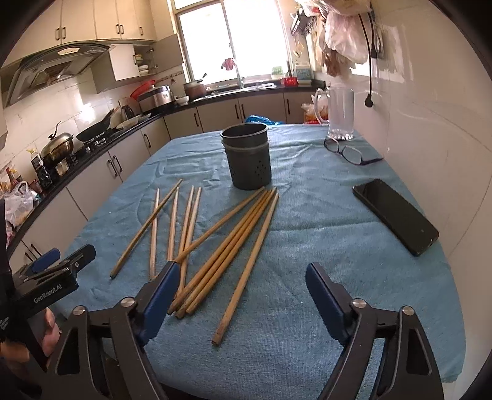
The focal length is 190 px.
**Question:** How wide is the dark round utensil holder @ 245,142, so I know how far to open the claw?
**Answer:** 2.7 in

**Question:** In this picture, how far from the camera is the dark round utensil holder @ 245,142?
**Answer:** 10.7 in

